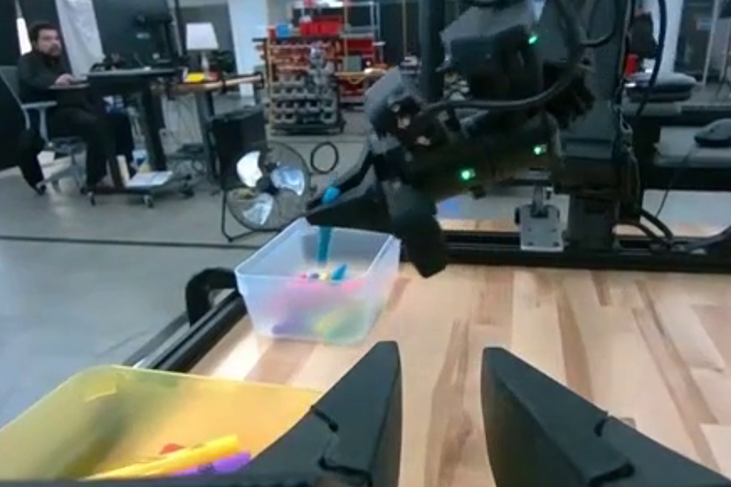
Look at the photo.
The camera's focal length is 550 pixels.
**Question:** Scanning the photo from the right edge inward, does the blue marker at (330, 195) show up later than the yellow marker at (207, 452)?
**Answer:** no

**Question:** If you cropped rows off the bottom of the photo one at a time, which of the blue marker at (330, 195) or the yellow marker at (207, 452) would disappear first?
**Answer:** the yellow marker

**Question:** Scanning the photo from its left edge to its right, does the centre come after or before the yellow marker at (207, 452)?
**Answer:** after

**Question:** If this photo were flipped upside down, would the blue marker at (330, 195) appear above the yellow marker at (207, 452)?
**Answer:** no

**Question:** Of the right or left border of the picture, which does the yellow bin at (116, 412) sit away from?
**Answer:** right

